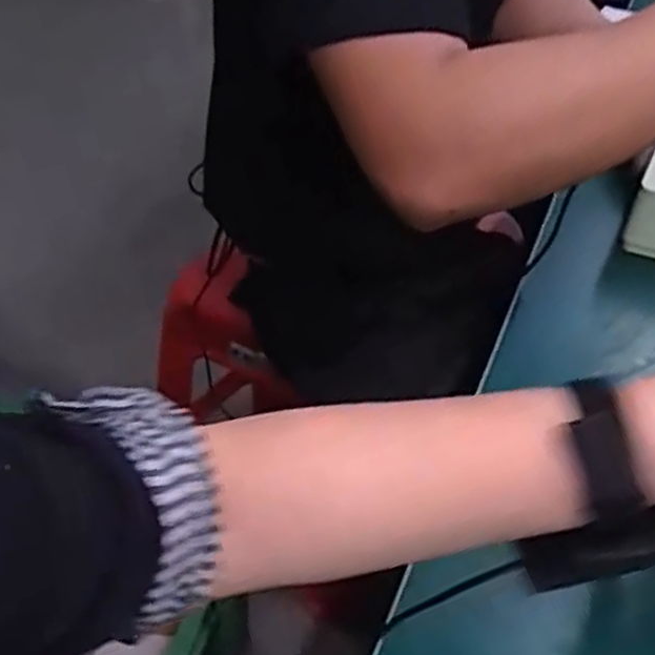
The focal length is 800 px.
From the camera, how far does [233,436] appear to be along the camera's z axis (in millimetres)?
337

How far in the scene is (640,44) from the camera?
1.531ft

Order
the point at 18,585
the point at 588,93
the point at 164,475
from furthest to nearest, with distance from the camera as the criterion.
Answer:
the point at 588,93
the point at 164,475
the point at 18,585

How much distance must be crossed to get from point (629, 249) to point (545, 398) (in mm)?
382

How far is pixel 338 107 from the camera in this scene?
50.0 centimetres

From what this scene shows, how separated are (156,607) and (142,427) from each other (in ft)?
0.23

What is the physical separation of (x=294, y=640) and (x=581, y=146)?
32.33 inches

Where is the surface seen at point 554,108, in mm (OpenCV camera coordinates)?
(125, -120, 464)

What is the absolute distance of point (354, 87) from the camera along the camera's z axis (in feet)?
1.61

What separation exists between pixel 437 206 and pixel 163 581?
0.30 metres

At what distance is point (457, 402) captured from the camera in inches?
13.30

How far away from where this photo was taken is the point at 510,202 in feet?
1.68

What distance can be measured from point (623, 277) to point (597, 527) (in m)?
0.39

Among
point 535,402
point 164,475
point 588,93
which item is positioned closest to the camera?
point 164,475

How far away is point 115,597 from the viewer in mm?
269

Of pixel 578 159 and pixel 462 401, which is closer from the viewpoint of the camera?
pixel 462 401

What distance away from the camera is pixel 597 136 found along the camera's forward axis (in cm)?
48.5

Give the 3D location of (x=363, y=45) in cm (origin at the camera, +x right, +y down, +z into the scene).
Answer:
(2.0, -16.5, 48.6)

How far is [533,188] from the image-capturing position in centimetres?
50.7

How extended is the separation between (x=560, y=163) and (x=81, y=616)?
0.38 m

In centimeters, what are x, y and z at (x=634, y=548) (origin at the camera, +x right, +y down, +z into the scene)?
(12.4, 9.0, 33.1)

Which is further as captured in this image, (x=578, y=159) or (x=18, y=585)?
(x=578, y=159)
